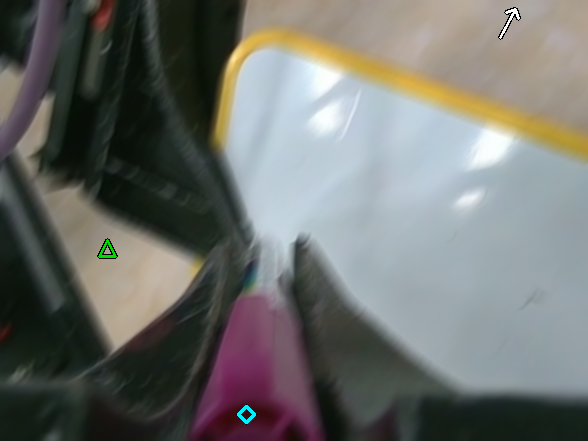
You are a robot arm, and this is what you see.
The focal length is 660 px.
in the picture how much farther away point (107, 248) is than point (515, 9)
92 mm.

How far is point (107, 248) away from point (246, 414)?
457 mm.

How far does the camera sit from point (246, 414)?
73 mm.

